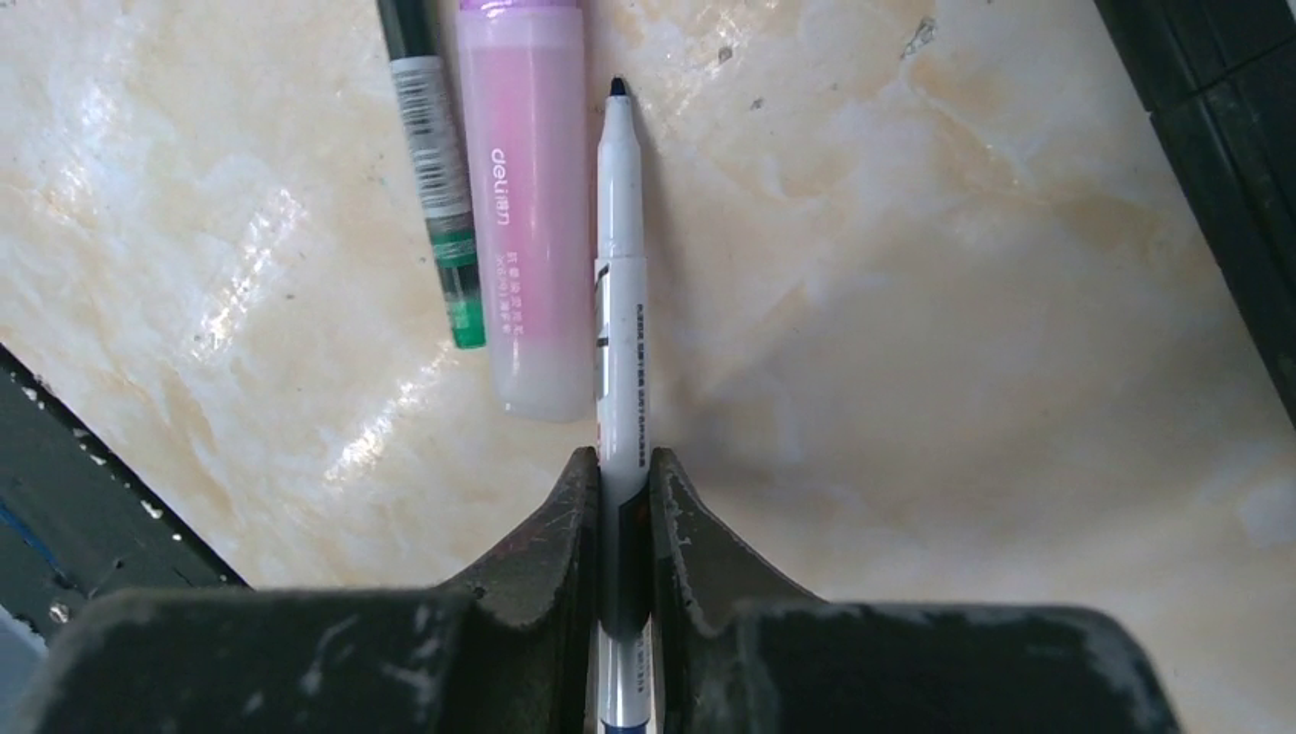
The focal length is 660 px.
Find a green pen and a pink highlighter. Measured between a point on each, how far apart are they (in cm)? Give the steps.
Green pen: pixel (416, 64), depth ≈ 12.8 cm
Pink highlighter: pixel (520, 34), depth ≈ 11.3 cm
Gap across the image ≈ 2.3 cm
Depth gap = 12.8 − 11.3 = 1.5 cm
Straight-line distance = √(gap across the image² + depth gap²) = √(2.3² + 1.5²) = 2.7 cm
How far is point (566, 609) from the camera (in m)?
0.070
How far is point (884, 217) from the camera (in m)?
0.118
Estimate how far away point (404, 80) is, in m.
0.129
